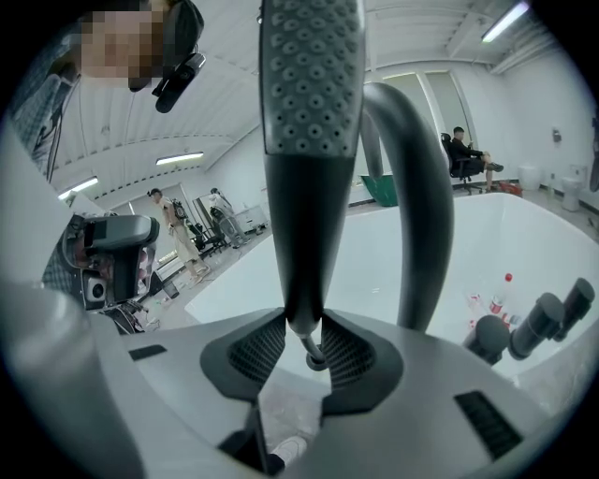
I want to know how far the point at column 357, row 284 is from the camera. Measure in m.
Close to 0.823 m.

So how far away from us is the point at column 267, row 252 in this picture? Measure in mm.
About 815 mm from the camera.

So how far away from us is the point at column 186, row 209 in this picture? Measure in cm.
The point at column 186, row 209 sits about 399.6 cm away.

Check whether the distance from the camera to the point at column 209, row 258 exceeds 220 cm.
Yep

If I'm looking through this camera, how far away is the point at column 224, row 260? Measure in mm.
3030 mm, roughly.

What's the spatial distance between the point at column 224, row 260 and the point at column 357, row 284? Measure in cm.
Best guess: 308.9 cm.

